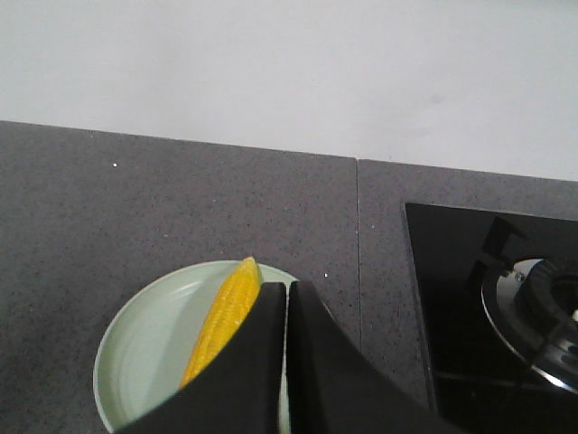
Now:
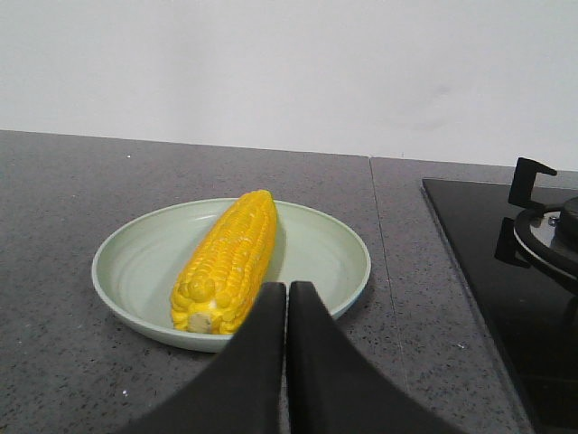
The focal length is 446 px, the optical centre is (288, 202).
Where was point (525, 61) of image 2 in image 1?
[521, 76]
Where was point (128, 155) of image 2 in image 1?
[114, 163]
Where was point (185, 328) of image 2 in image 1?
out of view
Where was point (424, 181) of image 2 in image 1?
[407, 205]
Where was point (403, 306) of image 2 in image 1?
hidden
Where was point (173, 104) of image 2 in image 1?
[157, 101]
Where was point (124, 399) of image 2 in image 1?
out of view
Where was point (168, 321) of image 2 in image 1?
hidden
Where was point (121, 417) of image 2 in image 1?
out of view
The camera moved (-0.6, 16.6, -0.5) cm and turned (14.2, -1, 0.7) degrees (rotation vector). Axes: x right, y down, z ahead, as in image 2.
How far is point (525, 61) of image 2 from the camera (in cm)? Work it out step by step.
Same point in image 1: (521, 76)
Lens distortion: small
With the camera's turn undone = (521, 76) rotated by (-14.2, 1, -0.7) degrees = (521, 186)
Disparity in y = 186 - 61 = 125 px
Pixels from centre = 186 - 202 = -16 px
Depth = (focal length × move down - pixels from centre × move ahead) / disparity = (446 × 16.6 - (-16) × (-0.5)) / 125 = (7403.6 - 8) / 125 = 7395.6 / 125 = 59.2 cm
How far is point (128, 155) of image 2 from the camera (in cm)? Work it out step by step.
Same point in image 1: (114, 163)
Lens distortion: small
With the camera's turn undone = (114, 163) rotated by (-14.2, 1, -0.7) degrees = (122, 276)
Disparity in y = 276 - 155 = 121 px
Pixels from centre = 276 - 202 = 74 px
Depth = (focal length × move down - pixels from centre × move ahead) / disparity = (446 × 16.6 - 74 × (-0.5)) / 121 = (7403.6 - (-37)) / 121 = 7440.6 / 121 = 61.5 cm
